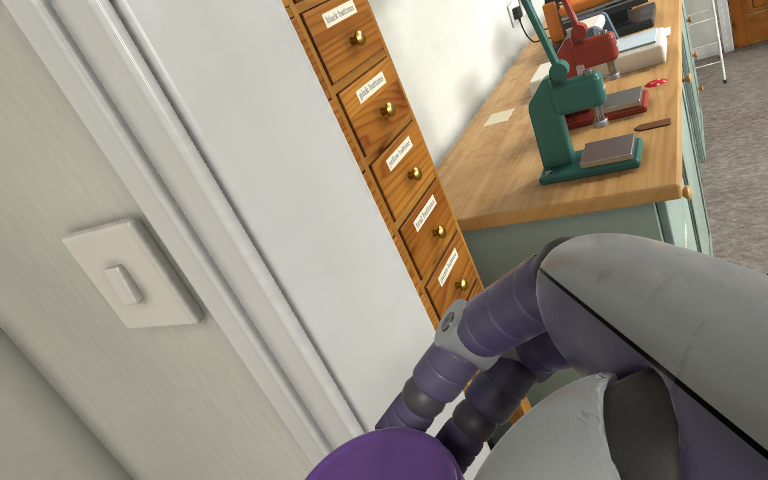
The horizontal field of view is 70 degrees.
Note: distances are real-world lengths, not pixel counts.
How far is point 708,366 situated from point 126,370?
0.516 m

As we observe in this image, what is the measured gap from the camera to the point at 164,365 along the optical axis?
1.509 feet

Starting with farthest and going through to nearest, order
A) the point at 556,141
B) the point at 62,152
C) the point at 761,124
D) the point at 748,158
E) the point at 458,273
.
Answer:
the point at 761,124 → the point at 748,158 → the point at 556,141 → the point at 458,273 → the point at 62,152

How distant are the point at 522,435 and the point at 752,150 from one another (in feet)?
9.617

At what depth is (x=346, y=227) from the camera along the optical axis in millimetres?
396

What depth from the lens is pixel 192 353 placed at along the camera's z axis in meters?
0.430

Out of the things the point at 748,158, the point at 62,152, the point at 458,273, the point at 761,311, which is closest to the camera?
the point at 761,311

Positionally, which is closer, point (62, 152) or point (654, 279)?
point (654, 279)

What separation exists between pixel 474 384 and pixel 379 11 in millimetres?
1239

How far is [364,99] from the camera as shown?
2.544ft

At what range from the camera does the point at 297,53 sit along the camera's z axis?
0.376 m

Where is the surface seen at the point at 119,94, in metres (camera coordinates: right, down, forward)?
(-0.138, -0.076, 0.287)

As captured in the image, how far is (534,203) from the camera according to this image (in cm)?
101.5

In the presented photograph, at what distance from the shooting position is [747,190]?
2.239m

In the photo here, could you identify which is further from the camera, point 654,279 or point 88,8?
point 88,8

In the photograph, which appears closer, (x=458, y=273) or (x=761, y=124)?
(x=458, y=273)

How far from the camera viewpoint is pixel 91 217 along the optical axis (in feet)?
1.252

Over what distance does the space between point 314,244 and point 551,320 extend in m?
0.266

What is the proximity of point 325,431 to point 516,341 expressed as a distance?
10.71 inches

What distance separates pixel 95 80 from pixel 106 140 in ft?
0.106

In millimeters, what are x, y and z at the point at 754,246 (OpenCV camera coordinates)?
(1305, 23, 1944)

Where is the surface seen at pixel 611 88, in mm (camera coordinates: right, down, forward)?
(566, -377, 1372)

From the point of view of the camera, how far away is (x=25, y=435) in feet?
1.851
